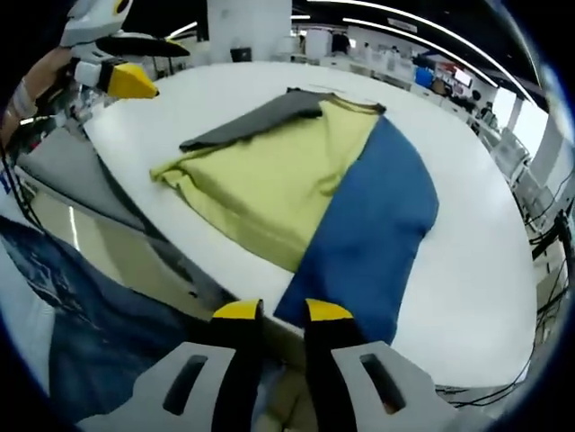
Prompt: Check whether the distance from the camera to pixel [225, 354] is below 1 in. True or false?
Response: False

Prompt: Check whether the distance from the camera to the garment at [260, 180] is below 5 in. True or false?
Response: False

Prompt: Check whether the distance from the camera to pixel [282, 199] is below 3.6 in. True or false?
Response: False

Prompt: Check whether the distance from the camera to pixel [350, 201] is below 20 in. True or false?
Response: True

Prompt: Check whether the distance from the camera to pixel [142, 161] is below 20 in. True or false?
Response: True

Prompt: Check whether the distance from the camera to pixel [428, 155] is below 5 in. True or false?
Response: False

